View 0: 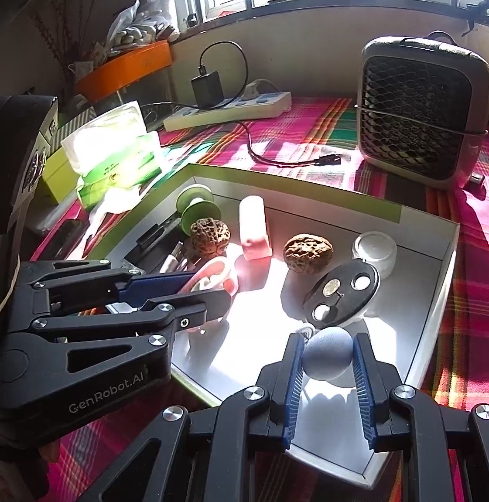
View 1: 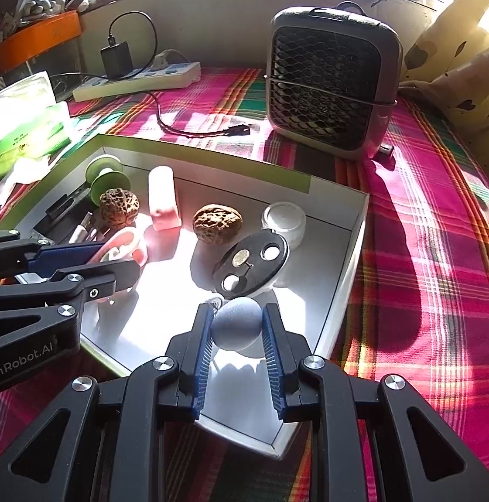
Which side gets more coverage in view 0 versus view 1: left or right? left
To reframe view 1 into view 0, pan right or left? left
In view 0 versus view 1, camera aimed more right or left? left
